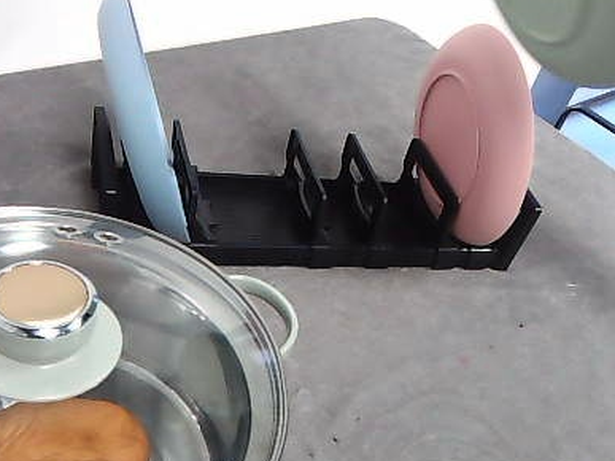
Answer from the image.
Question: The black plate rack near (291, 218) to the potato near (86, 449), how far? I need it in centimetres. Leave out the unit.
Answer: 39.0

